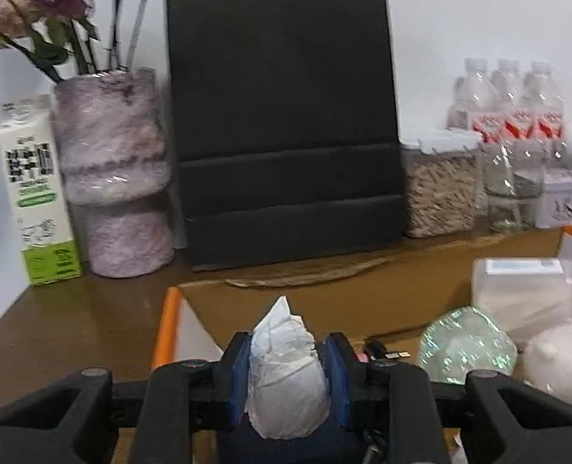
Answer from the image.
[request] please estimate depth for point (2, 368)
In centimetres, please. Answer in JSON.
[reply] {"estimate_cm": 34.4}
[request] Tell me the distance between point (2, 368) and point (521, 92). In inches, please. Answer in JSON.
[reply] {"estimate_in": 29.3}
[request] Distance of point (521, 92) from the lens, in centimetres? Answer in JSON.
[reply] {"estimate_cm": 60.5}
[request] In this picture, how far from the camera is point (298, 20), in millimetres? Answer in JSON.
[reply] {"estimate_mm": 473}
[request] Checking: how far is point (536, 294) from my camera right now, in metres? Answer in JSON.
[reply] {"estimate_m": 0.283}
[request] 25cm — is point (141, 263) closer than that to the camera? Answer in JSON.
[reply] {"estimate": false}
